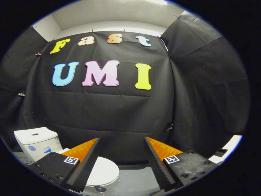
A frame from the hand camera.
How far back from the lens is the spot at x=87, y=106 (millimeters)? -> roughly 692 millimeters
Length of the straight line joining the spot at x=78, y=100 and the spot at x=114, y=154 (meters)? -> roughly 0.651 meters
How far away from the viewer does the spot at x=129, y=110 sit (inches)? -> roughly 28.8 inches
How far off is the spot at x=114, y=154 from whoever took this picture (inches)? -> roughly 25.3 inches
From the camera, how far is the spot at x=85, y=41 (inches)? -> roughly 32.1 inches
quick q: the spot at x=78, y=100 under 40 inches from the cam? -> yes
